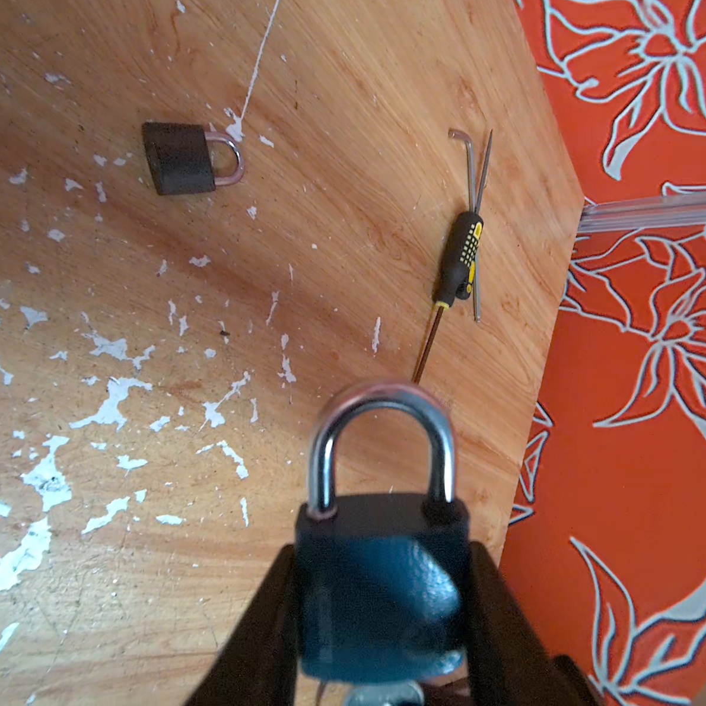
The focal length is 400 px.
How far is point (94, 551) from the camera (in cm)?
20.2
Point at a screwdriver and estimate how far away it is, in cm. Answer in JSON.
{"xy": [458, 282], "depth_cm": 39.2}
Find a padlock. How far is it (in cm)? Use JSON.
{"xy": [382, 559], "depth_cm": 7.9}
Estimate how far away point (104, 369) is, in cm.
19.9
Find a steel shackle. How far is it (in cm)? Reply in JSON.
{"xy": [378, 393], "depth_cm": 8.0}
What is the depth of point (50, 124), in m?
0.177
